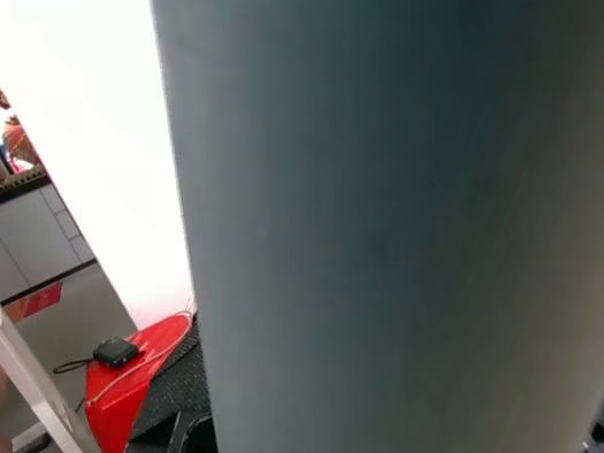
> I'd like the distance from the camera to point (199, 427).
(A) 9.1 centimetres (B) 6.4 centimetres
B
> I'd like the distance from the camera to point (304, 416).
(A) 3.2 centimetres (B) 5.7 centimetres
B
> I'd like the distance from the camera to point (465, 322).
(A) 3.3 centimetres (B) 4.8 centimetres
B
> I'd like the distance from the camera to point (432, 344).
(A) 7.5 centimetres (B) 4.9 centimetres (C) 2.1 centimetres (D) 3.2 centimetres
B
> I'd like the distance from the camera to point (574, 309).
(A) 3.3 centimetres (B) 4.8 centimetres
B
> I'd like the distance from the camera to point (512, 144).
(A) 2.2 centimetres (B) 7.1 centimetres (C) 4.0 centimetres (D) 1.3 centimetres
C
